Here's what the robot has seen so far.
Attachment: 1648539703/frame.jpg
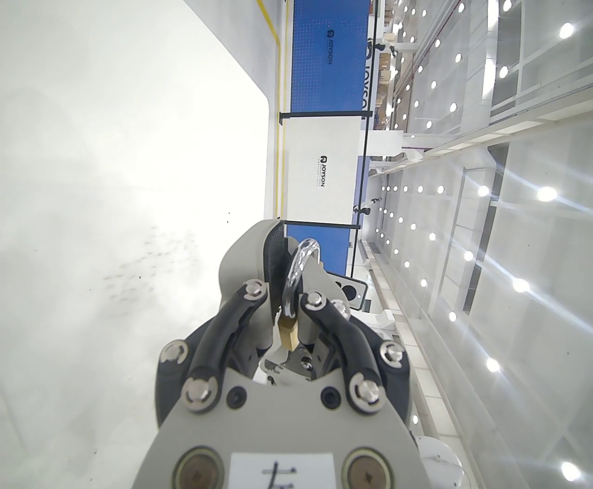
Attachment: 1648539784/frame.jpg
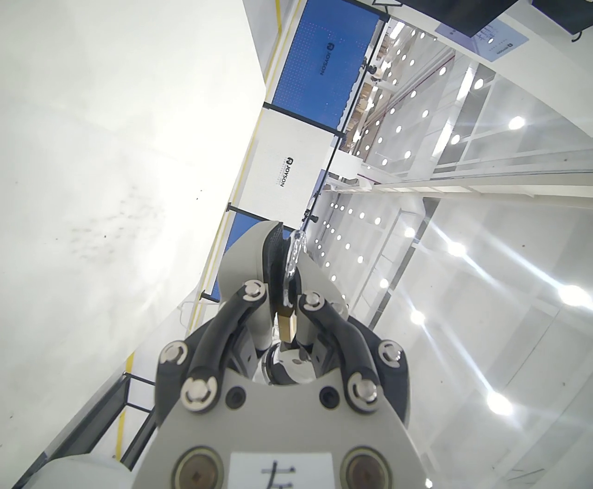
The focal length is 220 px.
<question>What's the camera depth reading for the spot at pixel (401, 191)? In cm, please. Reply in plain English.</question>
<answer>Approximately 859.8 cm.</answer>
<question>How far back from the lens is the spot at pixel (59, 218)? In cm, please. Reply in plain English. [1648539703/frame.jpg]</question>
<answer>The camera is 15.8 cm from the spot at pixel (59, 218).</answer>
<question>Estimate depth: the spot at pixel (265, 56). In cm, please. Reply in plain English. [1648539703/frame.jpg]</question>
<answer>The depth is 211.5 cm.</answer>
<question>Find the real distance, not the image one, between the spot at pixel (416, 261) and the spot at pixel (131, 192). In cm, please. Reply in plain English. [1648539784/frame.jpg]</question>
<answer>Roughly 908.9 cm in a straight line.</answer>
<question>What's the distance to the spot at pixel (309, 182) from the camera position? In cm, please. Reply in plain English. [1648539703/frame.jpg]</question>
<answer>I'd say 300.1 cm.</answer>
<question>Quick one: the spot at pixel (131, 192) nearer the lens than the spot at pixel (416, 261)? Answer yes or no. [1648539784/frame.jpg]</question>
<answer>Yes.</answer>
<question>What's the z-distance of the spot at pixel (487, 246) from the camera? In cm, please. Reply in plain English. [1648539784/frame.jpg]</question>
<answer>I'd say 631.6 cm.</answer>
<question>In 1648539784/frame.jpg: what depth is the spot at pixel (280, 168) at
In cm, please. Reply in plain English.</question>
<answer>Roughly 295.8 cm from the viewpoint.</answer>
